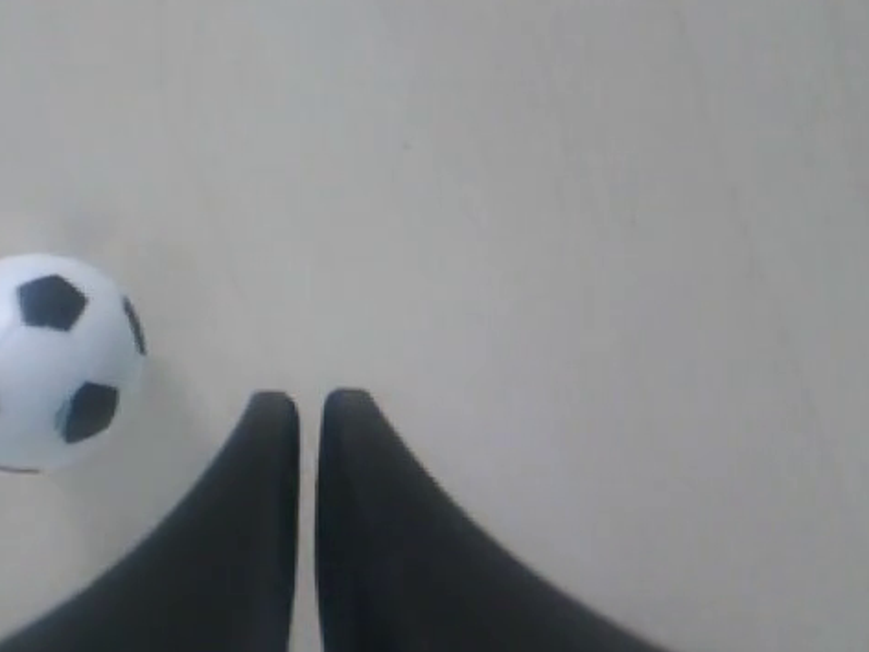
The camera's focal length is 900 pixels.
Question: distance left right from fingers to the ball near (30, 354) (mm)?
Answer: left by 43

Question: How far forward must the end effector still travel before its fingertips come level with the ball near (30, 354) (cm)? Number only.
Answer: 1.9

